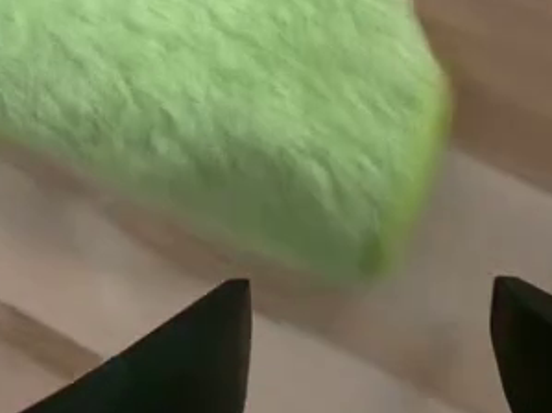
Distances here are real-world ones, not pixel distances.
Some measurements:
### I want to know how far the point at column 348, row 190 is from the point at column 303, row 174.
The Euclidean distance from the point at column 348, row 190 to the point at column 303, row 174 measures 1.0 centimeters.

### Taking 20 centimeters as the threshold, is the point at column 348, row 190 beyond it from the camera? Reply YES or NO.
NO.

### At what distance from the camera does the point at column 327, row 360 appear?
The depth of the point at column 327, row 360 is 13.7 centimeters.

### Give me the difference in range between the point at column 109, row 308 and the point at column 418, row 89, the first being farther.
The point at column 109, row 308 sits deeper in the scene than the point at column 418, row 89, by 3.8 centimeters.

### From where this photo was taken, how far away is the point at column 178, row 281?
Seen from the camera, the point at column 178, row 281 lies at a depth of 14.3 centimeters.

